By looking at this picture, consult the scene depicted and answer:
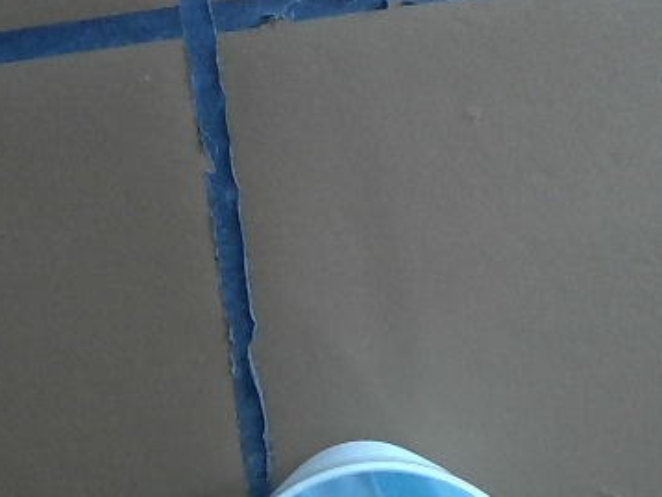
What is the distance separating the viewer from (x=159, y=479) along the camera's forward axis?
0.850ft

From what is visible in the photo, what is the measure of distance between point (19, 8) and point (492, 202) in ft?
0.512

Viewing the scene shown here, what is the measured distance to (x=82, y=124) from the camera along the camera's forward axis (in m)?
0.263

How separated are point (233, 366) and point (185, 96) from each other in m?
0.084

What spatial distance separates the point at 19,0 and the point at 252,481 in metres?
0.163

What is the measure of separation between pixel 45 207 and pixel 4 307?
0.033 metres

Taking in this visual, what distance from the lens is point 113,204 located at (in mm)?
262

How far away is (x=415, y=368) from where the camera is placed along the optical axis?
0.261m

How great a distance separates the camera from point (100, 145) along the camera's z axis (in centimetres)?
26.3

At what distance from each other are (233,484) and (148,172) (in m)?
0.099

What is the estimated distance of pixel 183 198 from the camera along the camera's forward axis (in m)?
0.262

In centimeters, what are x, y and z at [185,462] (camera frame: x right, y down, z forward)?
(-4.4, 6.6, 25.9)

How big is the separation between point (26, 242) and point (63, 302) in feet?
0.070

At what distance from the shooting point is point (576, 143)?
10.39 inches

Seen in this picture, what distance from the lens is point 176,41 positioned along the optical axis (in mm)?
264

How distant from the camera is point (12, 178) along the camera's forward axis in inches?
10.32

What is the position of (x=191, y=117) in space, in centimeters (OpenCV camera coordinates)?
(-4.3, -4.0, 26.3)

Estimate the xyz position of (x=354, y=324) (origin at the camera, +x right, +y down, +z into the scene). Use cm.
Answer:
(0.7, 2.3, 26.1)
